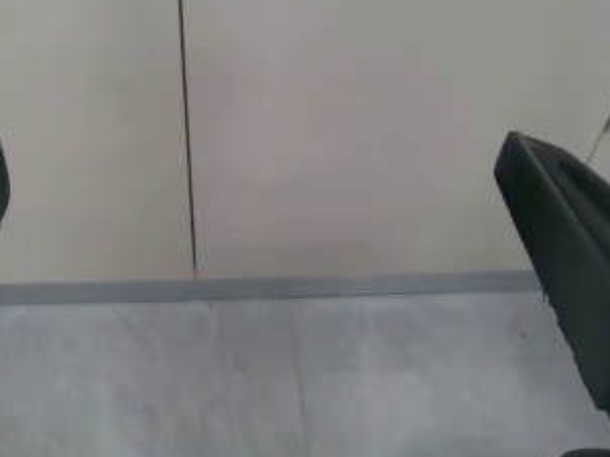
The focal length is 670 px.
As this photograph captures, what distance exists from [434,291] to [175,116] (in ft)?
1.55

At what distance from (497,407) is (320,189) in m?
0.35

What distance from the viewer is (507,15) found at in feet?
1.81

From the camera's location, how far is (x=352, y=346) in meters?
0.84

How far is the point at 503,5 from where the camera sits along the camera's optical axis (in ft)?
1.79

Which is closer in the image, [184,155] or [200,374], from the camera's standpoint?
[184,155]

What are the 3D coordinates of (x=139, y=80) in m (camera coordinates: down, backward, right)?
(-0.126, -0.540, -0.140)

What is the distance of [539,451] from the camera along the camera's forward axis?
788 millimetres

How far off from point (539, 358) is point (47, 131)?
2.109 ft

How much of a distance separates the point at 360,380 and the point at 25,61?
529 millimetres

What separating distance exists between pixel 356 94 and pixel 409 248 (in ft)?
0.76

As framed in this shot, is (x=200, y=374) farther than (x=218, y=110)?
Yes

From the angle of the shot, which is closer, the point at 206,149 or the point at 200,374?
the point at 206,149

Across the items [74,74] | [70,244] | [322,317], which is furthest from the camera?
[322,317]

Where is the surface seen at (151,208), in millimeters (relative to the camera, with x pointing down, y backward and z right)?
(-21, -651, -155)

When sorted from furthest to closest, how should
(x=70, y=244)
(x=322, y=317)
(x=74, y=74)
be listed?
1. (x=322, y=317)
2. (x=70, y=244)
3. (x=74, y=74)

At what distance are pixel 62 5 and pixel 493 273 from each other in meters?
0.57

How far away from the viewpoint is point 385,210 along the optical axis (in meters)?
0.71

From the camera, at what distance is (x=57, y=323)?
0.81 m

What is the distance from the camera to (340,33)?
53.9 centimetres

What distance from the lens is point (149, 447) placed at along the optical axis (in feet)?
2.41

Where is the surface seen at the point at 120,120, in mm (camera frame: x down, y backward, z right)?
(-96, -567, -163)

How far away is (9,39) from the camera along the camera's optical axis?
0.49 meters
